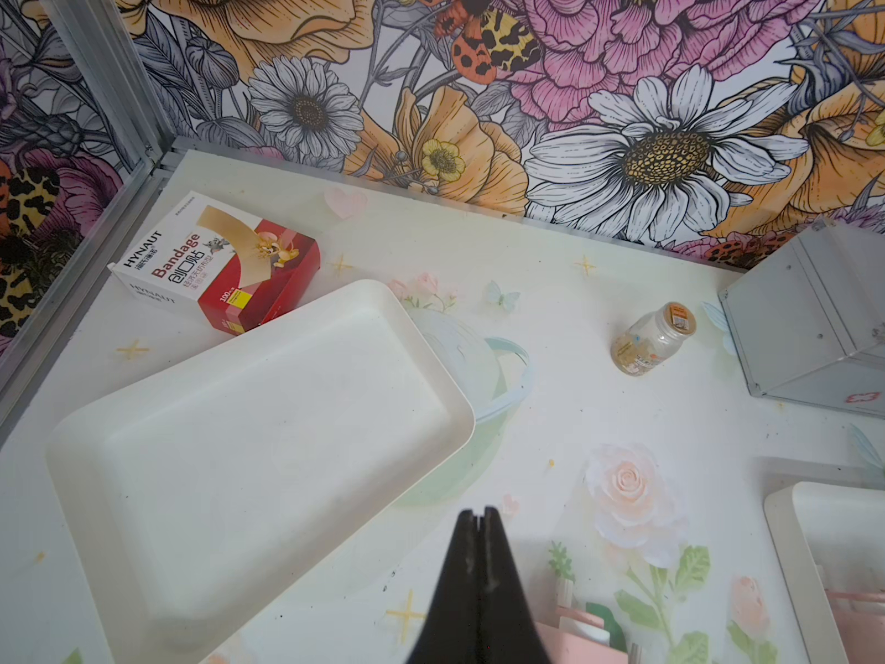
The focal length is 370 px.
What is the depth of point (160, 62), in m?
0.418
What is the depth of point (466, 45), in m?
0.391
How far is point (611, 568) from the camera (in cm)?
35.1
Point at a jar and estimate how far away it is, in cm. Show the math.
Pixel: (654, 337)
Edge pixels: (619, 368), (688, 309)
Size in the image = sqrt((688 - 619)^2 + (368 - 309)^2) = 91 px
True size ≈ 10.2 cm
Depth = focal length * true size / size in the image = 370 * 10.2 / 91 = 41.5 cm
